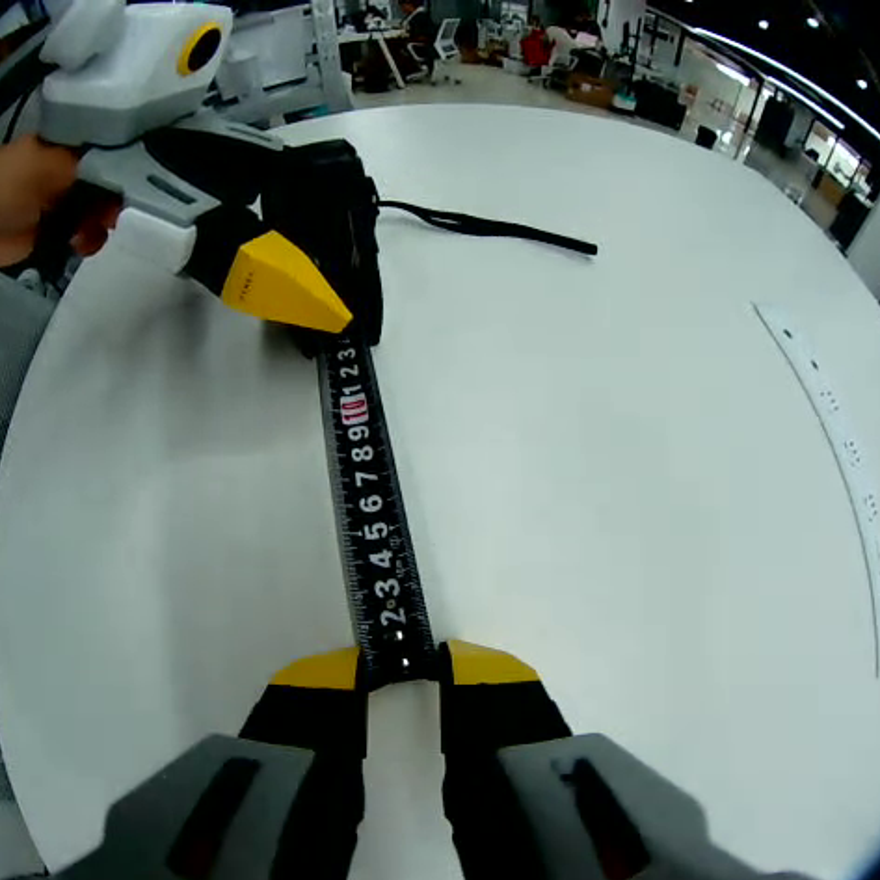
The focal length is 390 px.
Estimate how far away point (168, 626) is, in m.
0.127
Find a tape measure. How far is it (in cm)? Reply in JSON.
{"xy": [387, 605], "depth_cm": 11.3}
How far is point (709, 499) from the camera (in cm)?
13.8
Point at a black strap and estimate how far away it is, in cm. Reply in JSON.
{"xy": [466, 224], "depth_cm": 21.1}
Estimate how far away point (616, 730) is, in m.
0.104
